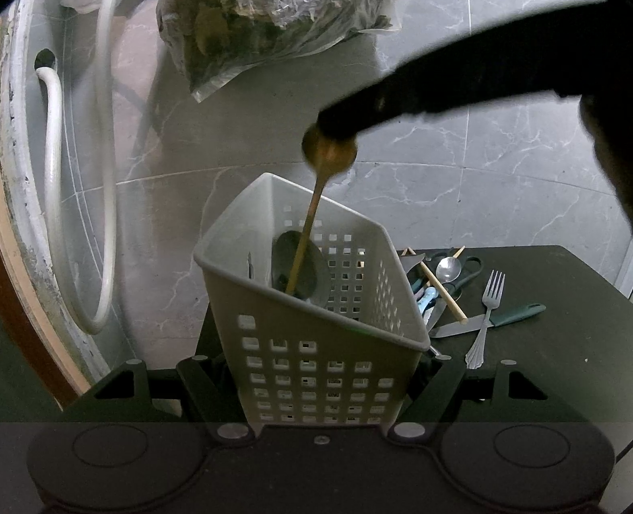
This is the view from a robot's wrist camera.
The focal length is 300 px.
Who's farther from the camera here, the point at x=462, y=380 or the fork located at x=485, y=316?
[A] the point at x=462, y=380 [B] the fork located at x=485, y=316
B

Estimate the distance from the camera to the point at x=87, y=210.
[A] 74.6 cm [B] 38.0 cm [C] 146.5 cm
B

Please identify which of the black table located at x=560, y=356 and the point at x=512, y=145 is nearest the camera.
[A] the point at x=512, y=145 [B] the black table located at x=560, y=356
B

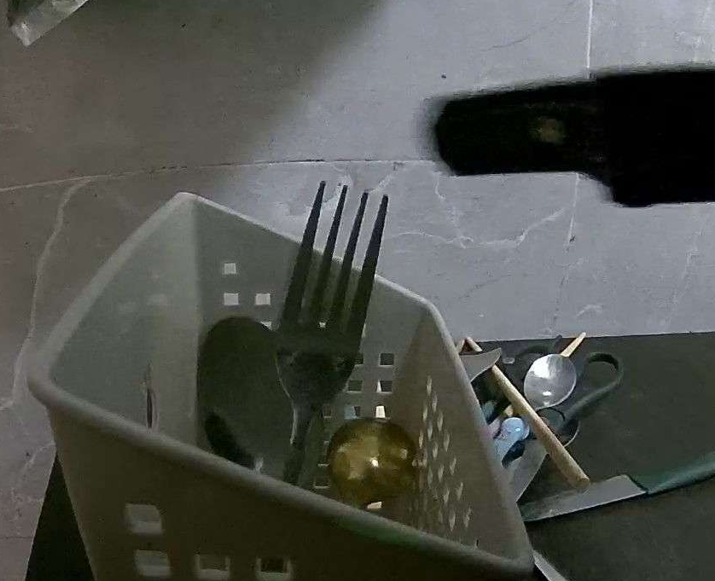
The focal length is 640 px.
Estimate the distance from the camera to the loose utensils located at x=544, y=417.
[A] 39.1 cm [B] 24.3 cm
A

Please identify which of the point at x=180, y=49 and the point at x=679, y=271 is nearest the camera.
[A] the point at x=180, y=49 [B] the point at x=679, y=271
A

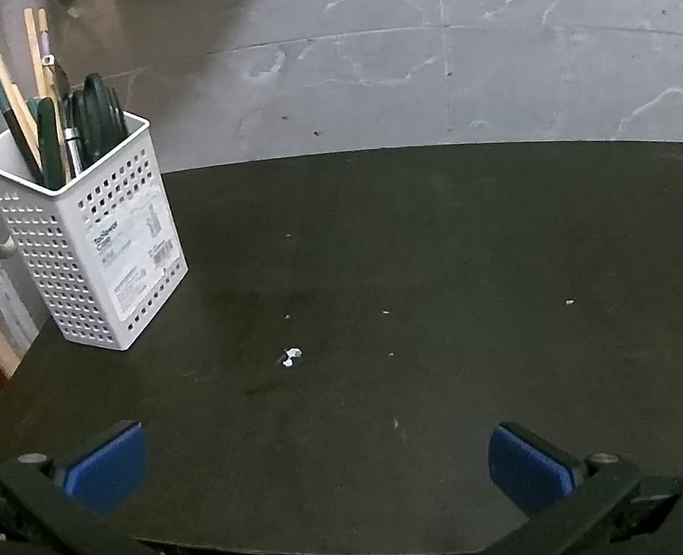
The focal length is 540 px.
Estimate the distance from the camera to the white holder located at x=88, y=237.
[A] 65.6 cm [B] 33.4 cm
B

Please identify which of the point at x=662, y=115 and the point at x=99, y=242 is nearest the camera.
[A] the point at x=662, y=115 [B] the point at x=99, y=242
B

